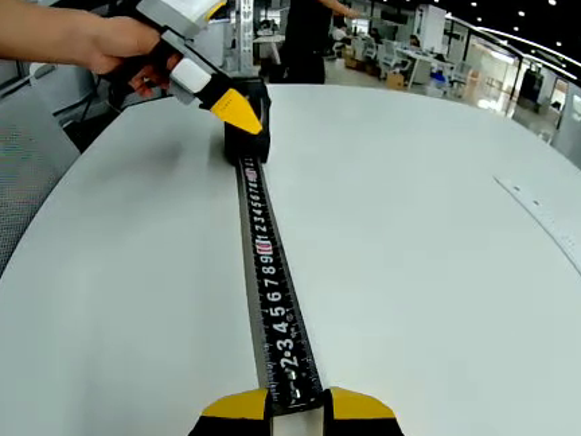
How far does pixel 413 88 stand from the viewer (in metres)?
3.871

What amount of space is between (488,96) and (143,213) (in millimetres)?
5714

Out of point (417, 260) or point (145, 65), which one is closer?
point (417, 260)

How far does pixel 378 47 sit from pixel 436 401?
517.5cm

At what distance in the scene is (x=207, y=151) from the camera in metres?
0.307

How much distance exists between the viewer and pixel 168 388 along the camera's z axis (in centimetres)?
11.3

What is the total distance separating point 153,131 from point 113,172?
12.0 cm

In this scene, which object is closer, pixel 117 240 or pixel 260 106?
pixel 117 240

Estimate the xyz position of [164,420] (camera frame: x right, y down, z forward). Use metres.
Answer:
(-0.061, 0.093, 0.100)

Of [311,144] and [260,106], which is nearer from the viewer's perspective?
[260,106]

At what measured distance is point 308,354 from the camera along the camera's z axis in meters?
0.119

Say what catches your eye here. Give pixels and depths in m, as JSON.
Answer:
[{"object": "blade", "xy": [272, 311], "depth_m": 0.140}, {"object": "case", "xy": [249, 139], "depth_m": 0.268}]

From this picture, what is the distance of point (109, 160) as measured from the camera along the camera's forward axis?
0.306m

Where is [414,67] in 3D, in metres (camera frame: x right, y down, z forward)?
(1.904, -2.415, 3.730)

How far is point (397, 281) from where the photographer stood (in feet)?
0.568

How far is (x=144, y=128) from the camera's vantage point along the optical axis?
387 millimetres

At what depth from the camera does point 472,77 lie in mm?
3990

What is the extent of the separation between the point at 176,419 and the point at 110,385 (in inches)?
1.67
